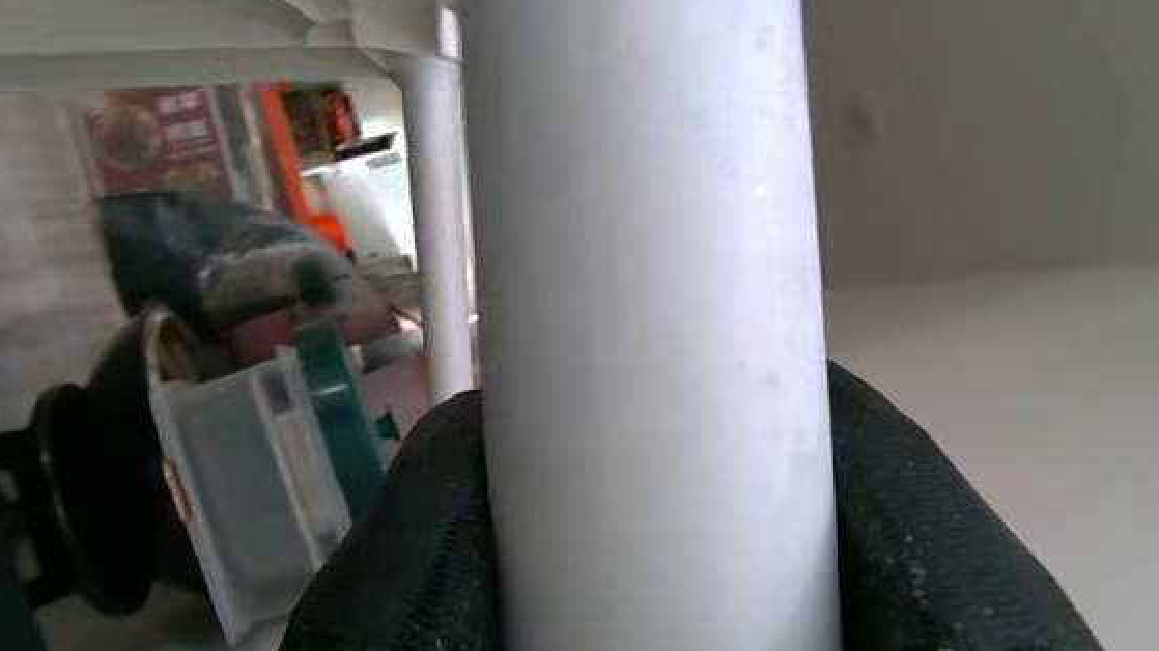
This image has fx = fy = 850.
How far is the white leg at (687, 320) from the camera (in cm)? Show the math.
True size ≈ 2.7 cm
Edges: (482, 334), (820, 312)
Apparent size = sqrt((820 - 482)^2 + (334 - 312)^2) = 339 px
Depth = focal length * true size / apparent size = 850 * 2.7 / 339 = 6.8 cm
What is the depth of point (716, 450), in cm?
6.2
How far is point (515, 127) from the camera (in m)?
0.06
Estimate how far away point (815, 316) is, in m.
0.07
